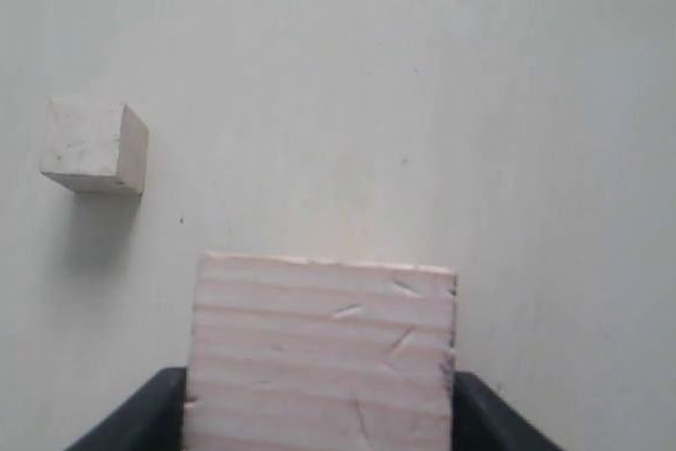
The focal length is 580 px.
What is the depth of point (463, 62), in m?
0.327
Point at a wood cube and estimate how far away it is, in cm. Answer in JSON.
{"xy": [316, 411], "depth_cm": 10.0}
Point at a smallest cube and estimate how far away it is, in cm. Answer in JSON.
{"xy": [96, 141], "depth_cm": 29.0}
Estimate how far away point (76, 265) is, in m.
0.321
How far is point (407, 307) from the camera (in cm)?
10.2
